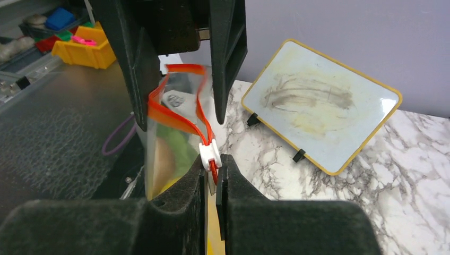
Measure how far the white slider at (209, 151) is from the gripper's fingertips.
Approximately 2.3 cm.
